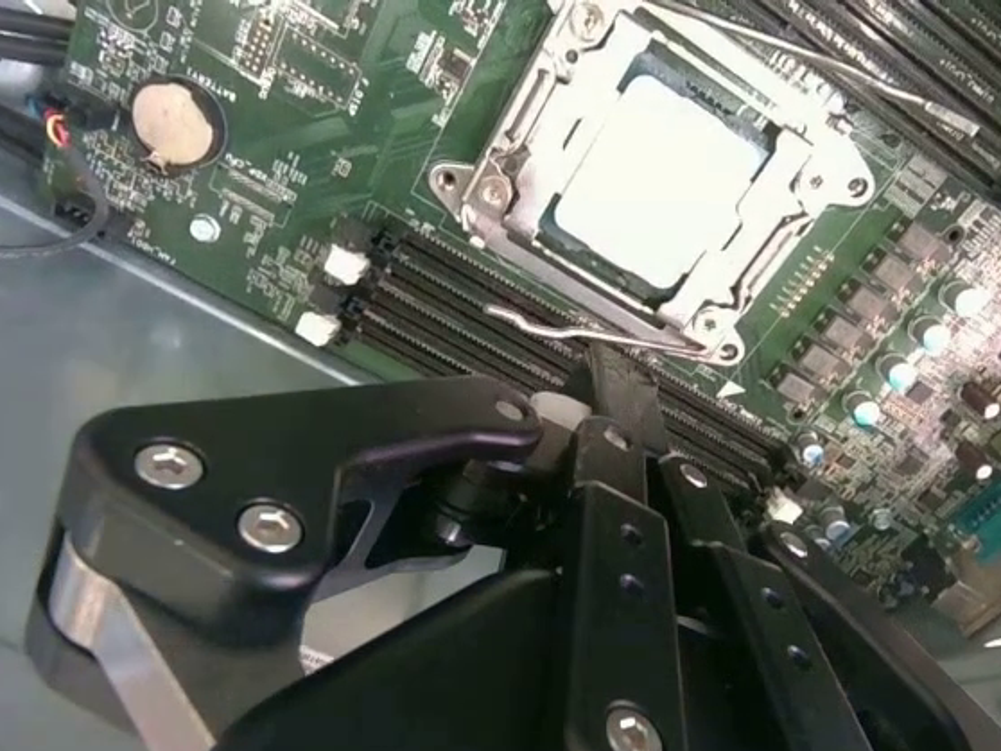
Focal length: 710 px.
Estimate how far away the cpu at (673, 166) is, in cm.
17.6
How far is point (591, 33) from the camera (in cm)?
16.9
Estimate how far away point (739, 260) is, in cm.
19.6
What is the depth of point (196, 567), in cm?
6.5
